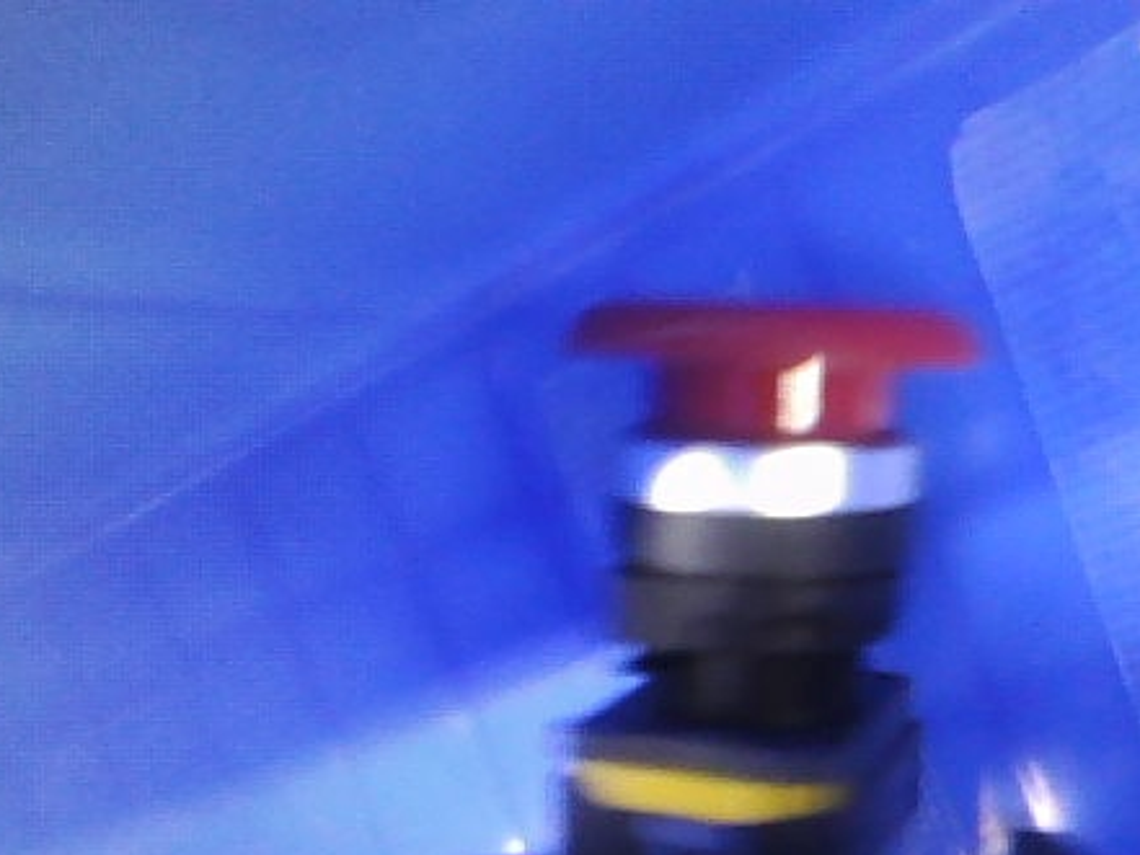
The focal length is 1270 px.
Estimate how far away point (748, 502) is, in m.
0.115
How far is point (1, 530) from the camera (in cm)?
17.4
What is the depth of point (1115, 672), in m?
0.137
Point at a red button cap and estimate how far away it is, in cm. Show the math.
Location: (763, 373)
Edges: (775, 306), (775, 440)
Span in pixels = 440 - 306 = 134 px
Real span ≈ 1.2 cm
Distance from the camera = focal length × real span / span in pixels = 1270 × 1.2 / 134 = 11.4 cm
